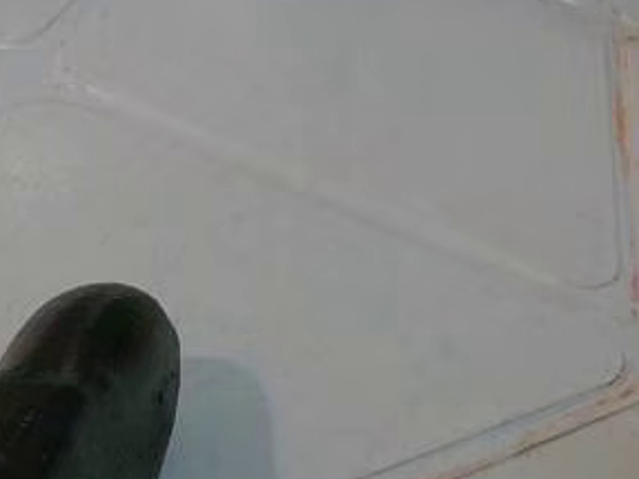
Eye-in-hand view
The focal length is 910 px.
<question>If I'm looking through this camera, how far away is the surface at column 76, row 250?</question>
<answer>12.6 cm.</answer>
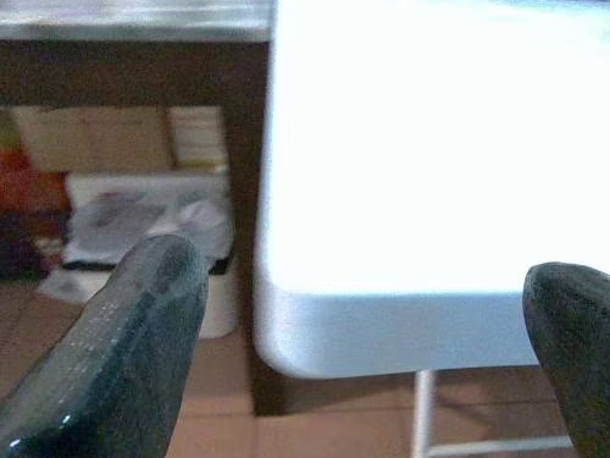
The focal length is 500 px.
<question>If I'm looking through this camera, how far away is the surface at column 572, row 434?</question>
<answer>8.2 cm.</answer>
